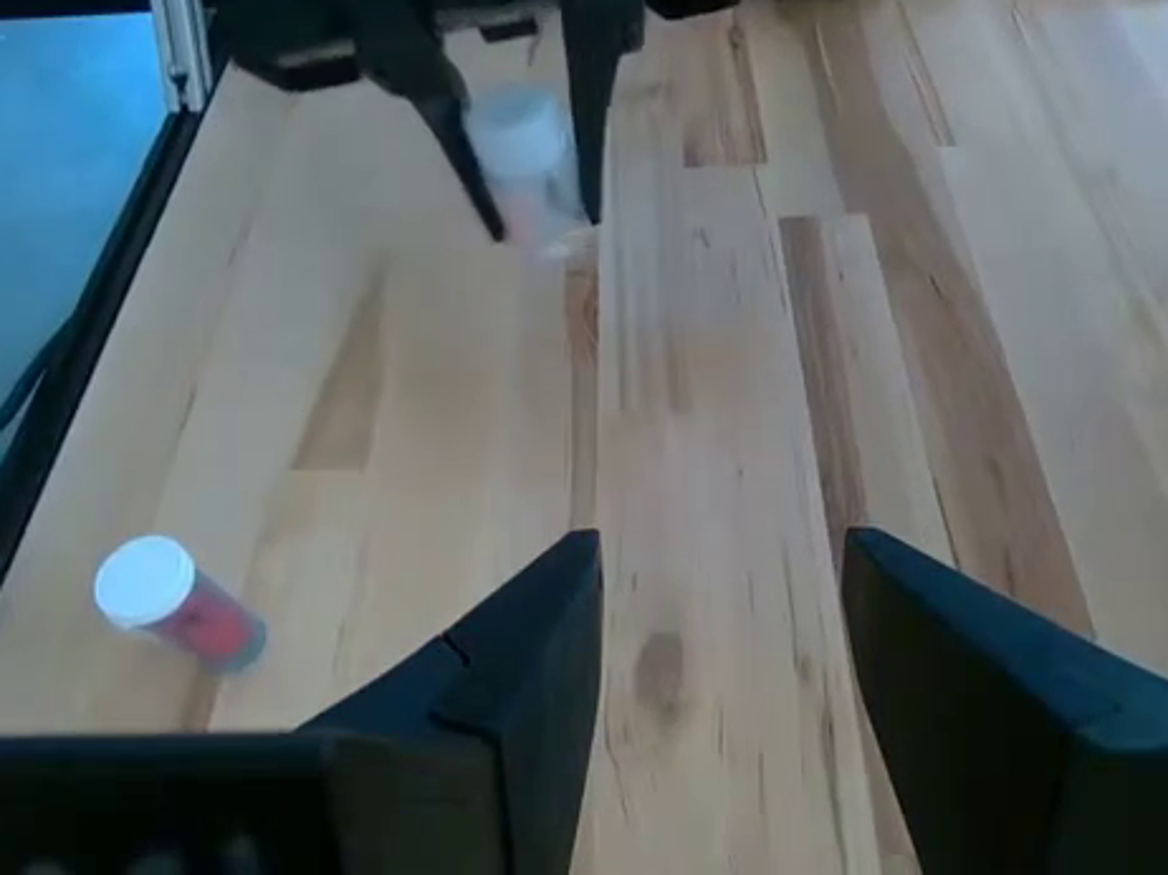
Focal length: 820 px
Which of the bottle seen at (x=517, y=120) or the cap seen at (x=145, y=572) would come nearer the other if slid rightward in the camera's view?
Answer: The cap
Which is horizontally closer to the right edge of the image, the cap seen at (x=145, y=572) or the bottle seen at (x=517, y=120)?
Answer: The bottle
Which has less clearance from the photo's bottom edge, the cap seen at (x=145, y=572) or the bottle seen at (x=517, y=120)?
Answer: The cap
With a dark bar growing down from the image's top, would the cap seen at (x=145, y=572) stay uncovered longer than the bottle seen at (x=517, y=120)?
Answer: Yes
